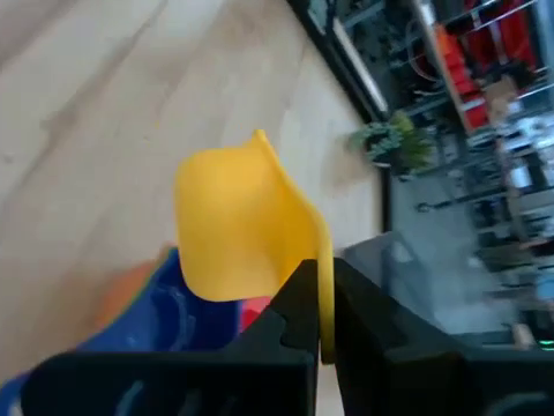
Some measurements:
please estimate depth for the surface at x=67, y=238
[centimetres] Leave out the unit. 22.8
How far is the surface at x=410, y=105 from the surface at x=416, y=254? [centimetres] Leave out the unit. 348.1
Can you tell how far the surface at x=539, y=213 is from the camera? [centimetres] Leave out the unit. 378.9
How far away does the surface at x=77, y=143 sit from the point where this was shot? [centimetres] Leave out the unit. 24.9
